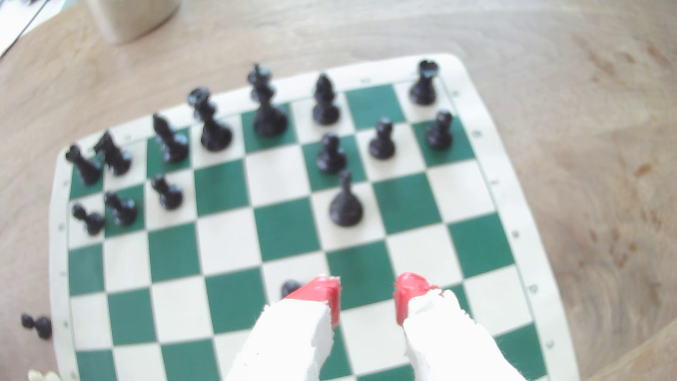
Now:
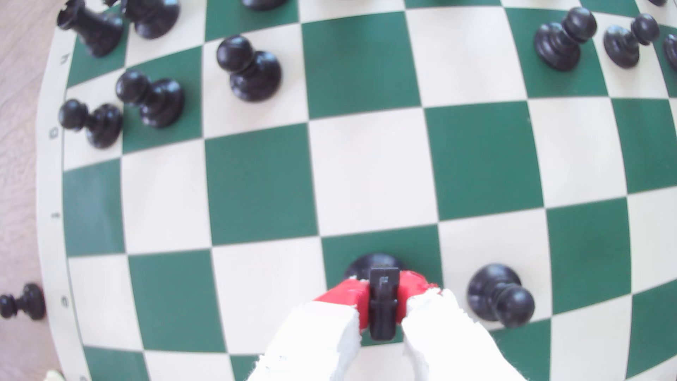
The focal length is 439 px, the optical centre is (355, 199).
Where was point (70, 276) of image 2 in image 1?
[71, 308]
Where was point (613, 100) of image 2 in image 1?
[373, 183]
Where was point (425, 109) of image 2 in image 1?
[253, 208]
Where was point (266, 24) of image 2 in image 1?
[176, 170]
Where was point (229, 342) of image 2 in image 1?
[159, 336]
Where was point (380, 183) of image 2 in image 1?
[231, 247]
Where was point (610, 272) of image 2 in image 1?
[379, 284]
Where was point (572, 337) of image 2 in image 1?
[357, 326]
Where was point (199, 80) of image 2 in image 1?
[143, 200]
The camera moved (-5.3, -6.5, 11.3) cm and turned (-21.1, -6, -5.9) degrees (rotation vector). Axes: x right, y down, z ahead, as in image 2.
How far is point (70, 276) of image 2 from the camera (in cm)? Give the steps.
In image 1: (71, 308)
Lens distortion: too large to triangulate
Estimated depth ≈ 14.1 cm
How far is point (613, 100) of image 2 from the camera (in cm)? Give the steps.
In image 1: (373, 183)
Lens distortion: too large to triangulate
Estimated depth ≈ 13.3 cm
